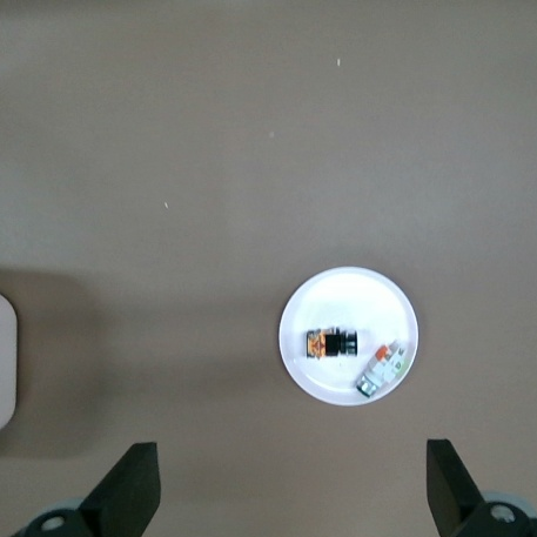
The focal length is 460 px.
Identify whether the switch at pixel [331, 344] is left or right of the gripper in the image. Right
How much does the wrist need to advance for the fingertips to be even with the switch at pixel [331, 344]? No need to be exact. About 425 mm
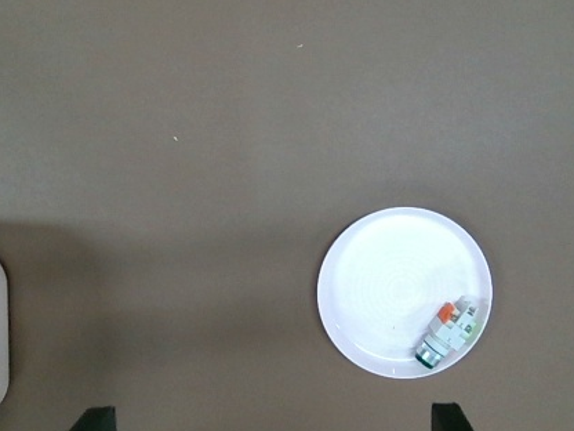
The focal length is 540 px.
Identify whether the whitish component at pixel [451, 332] is left or right of the gripper in the image. Right
How much does the wrist need to advance for the fingertips to be even with the whitish component at pixel [451, 332]? No need to be exact. About 376 mm
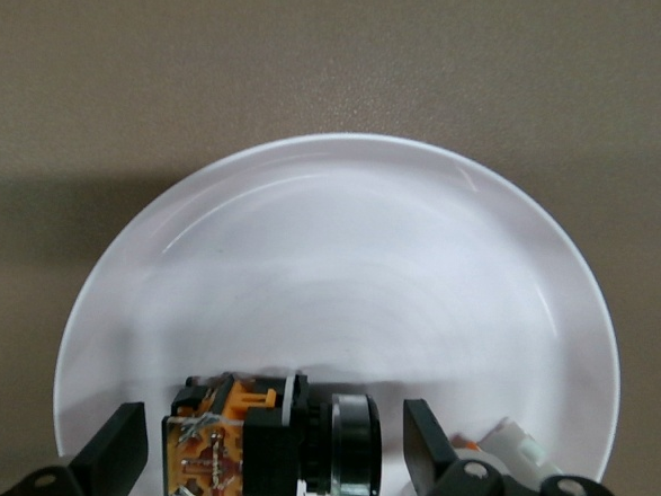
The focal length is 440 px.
Identify whether the small whitish component at pixel [505, 442] is left or right of the gripper in the image. Right
